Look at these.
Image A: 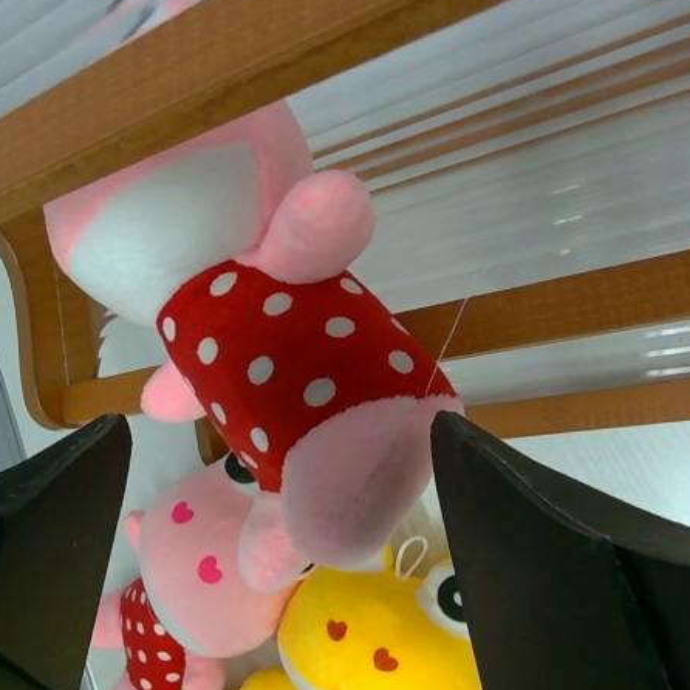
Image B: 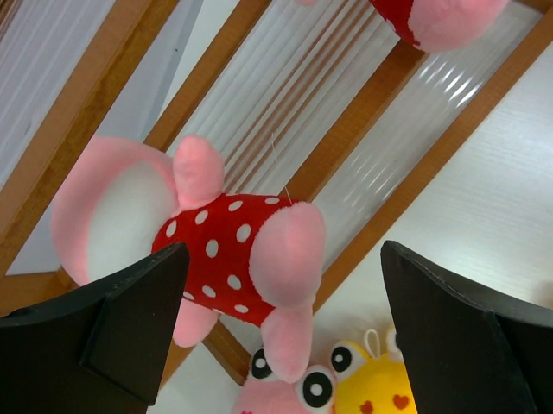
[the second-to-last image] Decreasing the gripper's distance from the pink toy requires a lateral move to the left.
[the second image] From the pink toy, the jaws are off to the right as seen in the photo.
